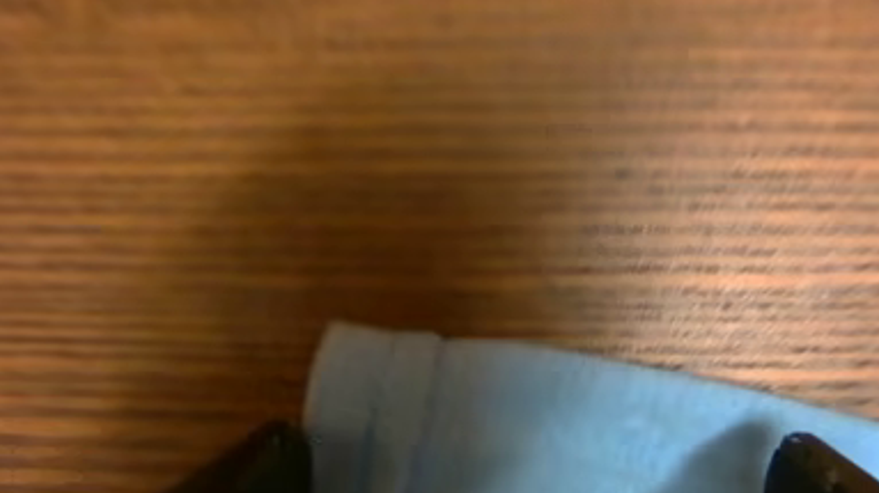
In the image from the wrist camera, what shift lines the gripper up on the shirt near (494, 471)?
Left by 0.6 cm, down by 0.7 cm

If we only count the gripper's forward direction, how far is the shirt near (494, 471) from the fingertips?
0.5 cm

